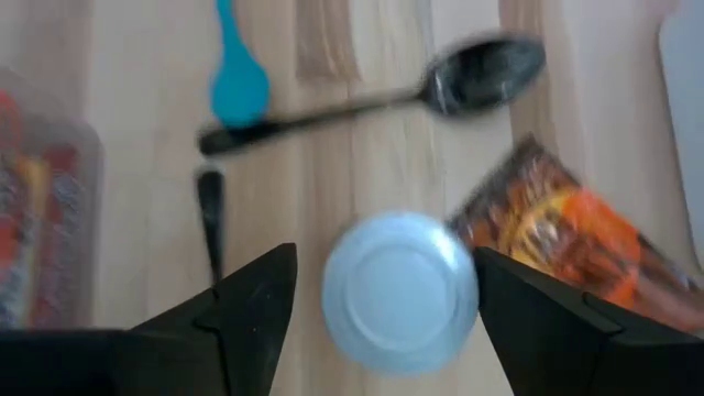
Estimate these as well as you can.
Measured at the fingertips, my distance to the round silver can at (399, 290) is 1.4 centimeters.
